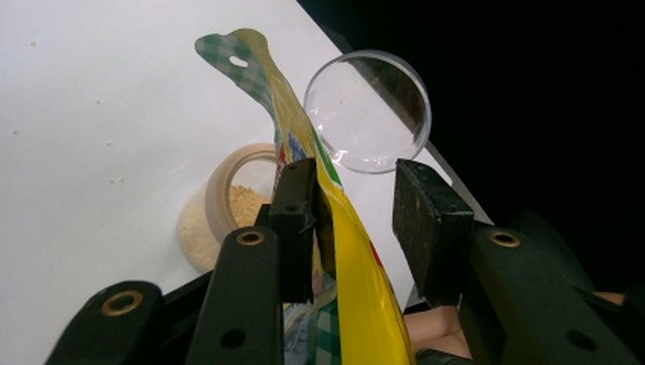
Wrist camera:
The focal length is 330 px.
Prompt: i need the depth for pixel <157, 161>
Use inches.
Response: Pixel <157, 161> sits about 10.5in away.

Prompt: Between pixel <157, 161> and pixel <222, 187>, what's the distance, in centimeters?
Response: That's roughly 10.6cm.

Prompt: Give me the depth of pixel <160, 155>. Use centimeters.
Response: 26.9cm or so.

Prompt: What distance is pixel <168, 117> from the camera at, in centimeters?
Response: Pixel <168, 117> sits about 28.3cm away.

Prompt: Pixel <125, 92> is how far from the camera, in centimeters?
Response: Close to 27.0cm.

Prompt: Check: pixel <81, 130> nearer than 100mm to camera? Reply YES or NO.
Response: NO.

